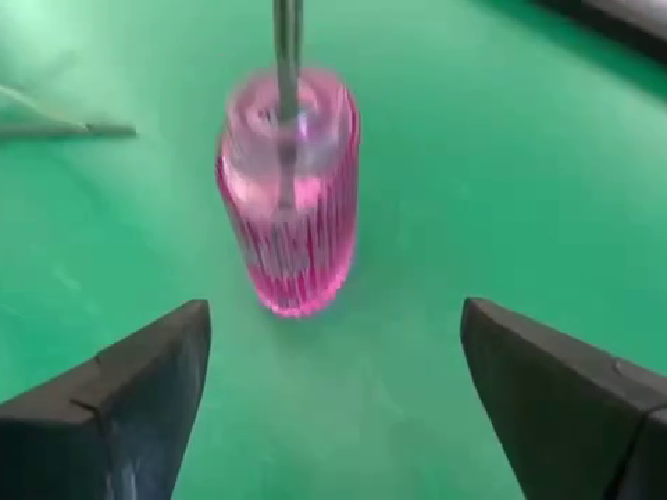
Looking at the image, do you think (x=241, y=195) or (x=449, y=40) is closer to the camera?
(x=241, y=195)

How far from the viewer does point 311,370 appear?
173mm

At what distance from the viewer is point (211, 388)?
6.65 inches

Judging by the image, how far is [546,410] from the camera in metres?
0.081

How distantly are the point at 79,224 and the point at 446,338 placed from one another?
0.579ft

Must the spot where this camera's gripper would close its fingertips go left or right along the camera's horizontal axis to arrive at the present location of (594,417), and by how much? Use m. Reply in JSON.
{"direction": "right", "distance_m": 0.039}

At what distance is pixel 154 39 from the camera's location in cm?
28.4

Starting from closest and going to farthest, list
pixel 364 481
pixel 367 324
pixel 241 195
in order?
pixel 241 195, pixel 364 481, pixel 367 324

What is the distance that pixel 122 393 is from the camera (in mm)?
62

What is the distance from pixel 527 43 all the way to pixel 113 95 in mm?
247

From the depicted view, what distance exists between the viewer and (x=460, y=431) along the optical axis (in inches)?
6.38

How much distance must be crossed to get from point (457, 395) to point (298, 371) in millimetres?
59

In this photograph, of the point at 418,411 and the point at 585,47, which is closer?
the point at 418,411

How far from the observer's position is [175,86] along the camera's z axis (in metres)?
0.260

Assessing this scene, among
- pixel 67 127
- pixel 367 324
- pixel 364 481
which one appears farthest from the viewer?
pixel 67 127

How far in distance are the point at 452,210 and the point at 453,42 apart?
0.412ft

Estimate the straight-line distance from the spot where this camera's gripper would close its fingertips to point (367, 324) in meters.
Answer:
0.075

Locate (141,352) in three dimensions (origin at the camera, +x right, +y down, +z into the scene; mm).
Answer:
(-33, 17, 74)

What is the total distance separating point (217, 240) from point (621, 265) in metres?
0.171

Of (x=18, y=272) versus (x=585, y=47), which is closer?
(x=18, y=272)

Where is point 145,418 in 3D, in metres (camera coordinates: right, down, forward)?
(-0.030, 0.027, 0.068)

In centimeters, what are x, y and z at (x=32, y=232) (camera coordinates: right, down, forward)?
(-14.7, -0.9, 20.7)

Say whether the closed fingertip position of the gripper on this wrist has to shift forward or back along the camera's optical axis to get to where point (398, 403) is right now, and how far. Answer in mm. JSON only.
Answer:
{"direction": "forward", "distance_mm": 57}

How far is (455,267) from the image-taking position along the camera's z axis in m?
0.196

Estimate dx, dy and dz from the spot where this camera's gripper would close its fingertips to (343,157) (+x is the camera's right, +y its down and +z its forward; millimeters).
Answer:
(3, -45, 23)

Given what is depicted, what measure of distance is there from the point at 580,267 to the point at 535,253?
18 millimetres

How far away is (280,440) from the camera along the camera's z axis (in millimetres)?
160
